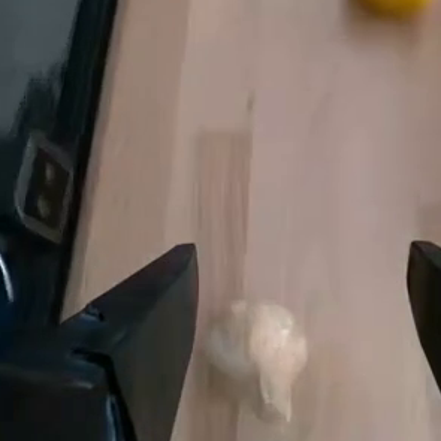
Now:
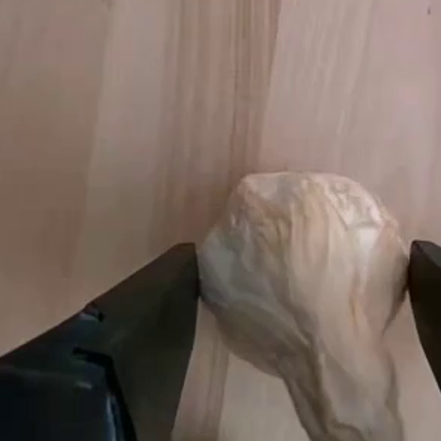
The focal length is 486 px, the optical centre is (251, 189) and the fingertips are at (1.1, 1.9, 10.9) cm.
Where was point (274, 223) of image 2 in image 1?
[243, 324]
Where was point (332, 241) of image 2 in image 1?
[269, 333]
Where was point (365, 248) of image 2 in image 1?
[283, 337]
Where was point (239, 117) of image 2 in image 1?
[231, 271]
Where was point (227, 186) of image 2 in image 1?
[226, 309]
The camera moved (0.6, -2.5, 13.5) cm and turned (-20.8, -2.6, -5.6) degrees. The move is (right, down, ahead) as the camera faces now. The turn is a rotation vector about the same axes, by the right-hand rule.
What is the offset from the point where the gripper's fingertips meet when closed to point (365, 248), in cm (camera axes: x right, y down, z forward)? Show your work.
In image 1: (283, 337)
Lens distortion: small
Corrected for the turn = (283, 337) rotated by (20.8, 2.6, 5.6) degrees = (298, 160)
Shift in y = 160 - 248 = -88 px
Pixels from centre = 160 - 189 = -29 px
Depth = (focal length · move down - pixels from centre · move ahead) / shift = (486 · (-2.5) - (-29) · 13.5) / (-88) = (-1215 - (-391.5)) / (-88) = -823.5 / (-88) = 9.4 cm
Right of the camera = (x - centre x) · depth / focal length = (365 - 251) · 9.4 / 486 = 2.2 cm
Down from the camera = (y - centre y) · depth / focal length = (248 - 189) · 9.4 / 486 = 1.1 cm
Offset = (right, down, depth) - fingertips = (2.2, 1.1, 9.4) - (1.1, 1.9, 10.9) = (1.1, -0.8, -1.5) cm
If I closed now, would that point be between the fingertips? maybe
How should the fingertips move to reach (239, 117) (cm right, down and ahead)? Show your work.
In image 1: (231, 271)
Lens distortion: too large to triangulate
Depth by eye ≈ 13.3 cm
Right of the camera = (x - centre x) · depth / focal length = (239 - 251) · 13.3 / 486 = -0.3 cm
Down from the camera = (y - centre y) · depth / focal length = (117 - 189) · 13.3 / 486 = -2.0 cm
Offset = (right, down, depth) - fingertips = (-0.3, -2.0, 13.3) - (1.1, 1.9, 10.9) = (-1.4, -3.9, 2.4) cm
If I closed now, would that point be between the fingertips? no
